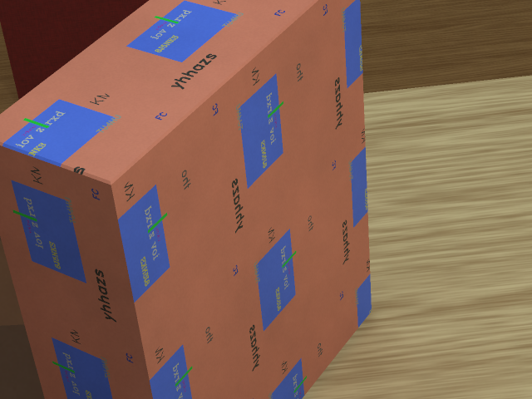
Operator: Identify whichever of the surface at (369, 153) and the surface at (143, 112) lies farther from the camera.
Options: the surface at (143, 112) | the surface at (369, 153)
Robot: the surface at (369, 153)
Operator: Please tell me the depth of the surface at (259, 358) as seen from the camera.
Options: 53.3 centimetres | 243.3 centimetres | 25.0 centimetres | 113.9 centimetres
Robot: 53.3 centimetres
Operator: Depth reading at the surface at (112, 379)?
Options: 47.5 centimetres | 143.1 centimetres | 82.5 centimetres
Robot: 47.5 centimetres
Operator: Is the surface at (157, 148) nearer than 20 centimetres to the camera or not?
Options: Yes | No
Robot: No
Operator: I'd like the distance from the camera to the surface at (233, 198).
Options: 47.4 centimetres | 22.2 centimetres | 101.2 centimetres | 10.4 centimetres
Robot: 47.4 centimetres
